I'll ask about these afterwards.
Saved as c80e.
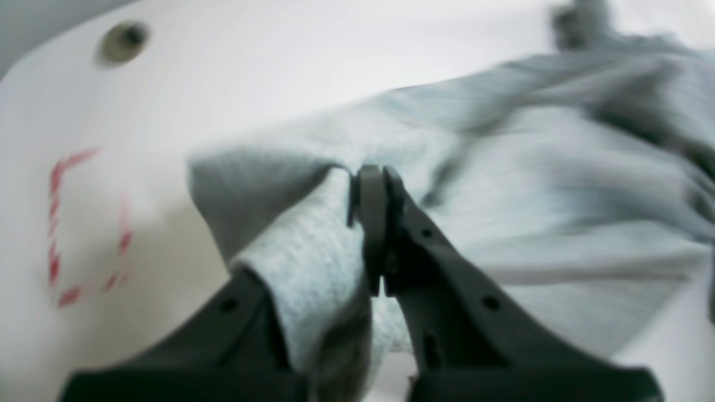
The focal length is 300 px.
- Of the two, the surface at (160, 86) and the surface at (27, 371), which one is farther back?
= surface at (160, 86)
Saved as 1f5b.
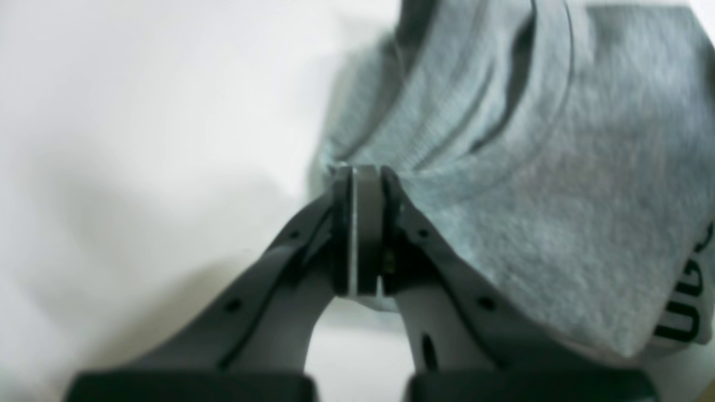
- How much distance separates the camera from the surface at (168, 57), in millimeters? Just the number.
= 229
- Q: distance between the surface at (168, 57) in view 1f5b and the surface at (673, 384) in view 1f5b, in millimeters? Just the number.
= 401
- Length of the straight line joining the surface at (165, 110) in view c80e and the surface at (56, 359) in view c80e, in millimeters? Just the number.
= 275
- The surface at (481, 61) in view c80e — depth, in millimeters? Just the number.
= 327
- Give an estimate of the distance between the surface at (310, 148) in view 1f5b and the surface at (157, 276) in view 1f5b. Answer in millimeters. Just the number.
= 133
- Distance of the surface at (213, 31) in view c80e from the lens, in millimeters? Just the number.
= 408
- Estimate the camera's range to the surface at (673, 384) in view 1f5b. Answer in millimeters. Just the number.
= 175
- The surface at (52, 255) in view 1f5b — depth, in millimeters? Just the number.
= 204
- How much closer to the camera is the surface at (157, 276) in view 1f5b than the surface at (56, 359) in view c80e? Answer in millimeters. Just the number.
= 63
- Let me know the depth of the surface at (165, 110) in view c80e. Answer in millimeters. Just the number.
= 368
